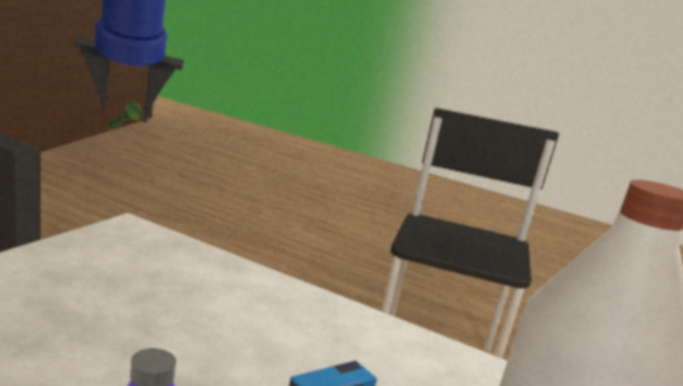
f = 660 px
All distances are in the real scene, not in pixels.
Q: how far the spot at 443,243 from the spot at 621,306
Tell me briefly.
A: They're about 188.9 centimetres apart.
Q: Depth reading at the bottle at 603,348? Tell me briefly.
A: The camera is 32.2 centimetres from the bottle at 603,348.
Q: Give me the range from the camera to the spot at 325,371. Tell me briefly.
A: Its depth is about 51.6 centimetres.
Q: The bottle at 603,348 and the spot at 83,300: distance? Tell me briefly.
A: Best guess: 59.0 centimetres.
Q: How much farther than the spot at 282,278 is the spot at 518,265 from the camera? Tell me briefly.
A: The spot at 518,265 is farther by 123.9 centimetres.
